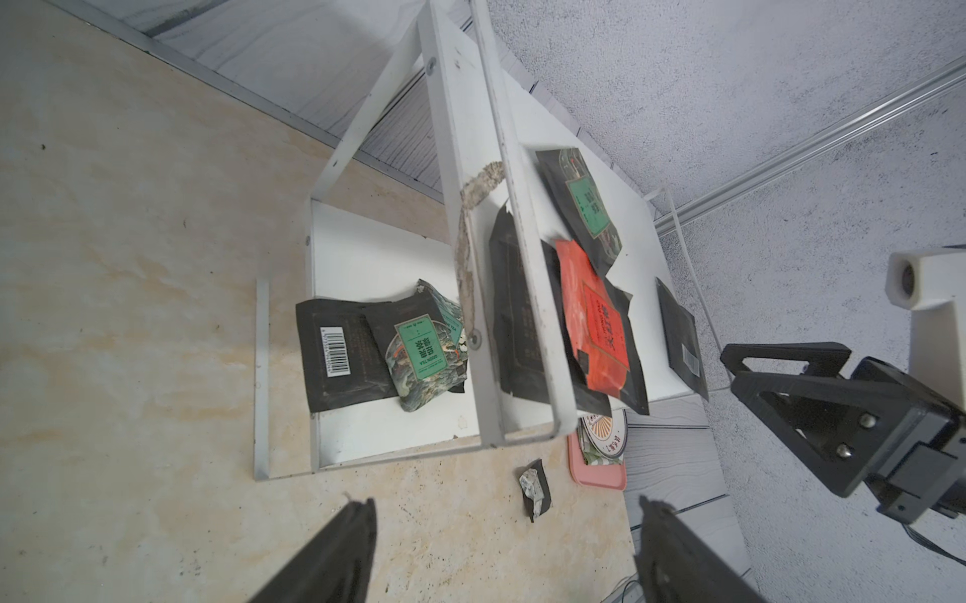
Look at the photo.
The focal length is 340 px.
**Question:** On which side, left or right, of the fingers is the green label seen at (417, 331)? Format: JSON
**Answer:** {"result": "left"}

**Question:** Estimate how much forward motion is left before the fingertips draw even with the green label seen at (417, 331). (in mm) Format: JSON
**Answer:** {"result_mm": 198}

